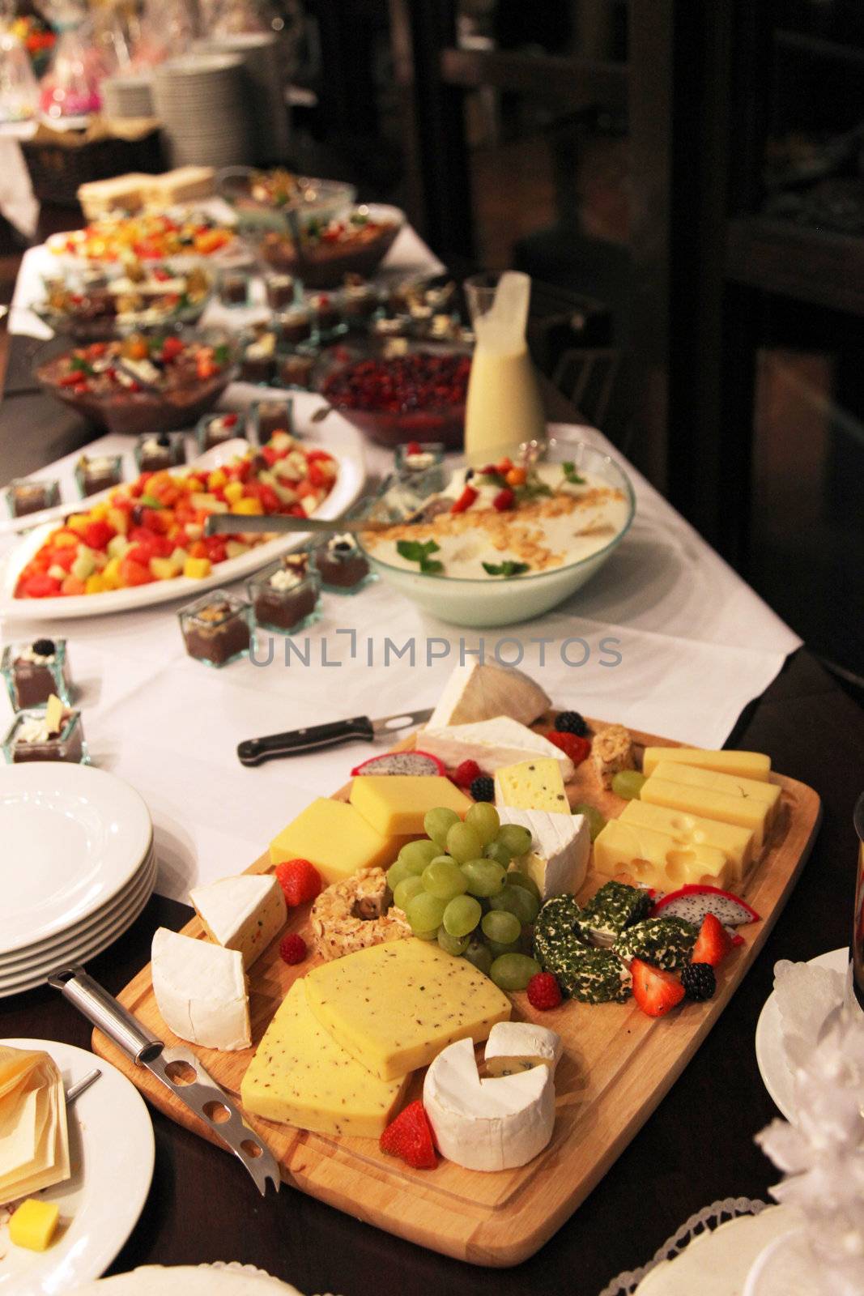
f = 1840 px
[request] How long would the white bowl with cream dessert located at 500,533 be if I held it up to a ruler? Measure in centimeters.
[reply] 27 centimeters.
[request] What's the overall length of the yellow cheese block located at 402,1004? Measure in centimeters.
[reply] 14 centimeters.
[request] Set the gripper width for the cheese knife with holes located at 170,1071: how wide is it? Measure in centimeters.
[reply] 3 centimeters.
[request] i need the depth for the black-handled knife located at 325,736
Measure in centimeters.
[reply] 165 centimeters.
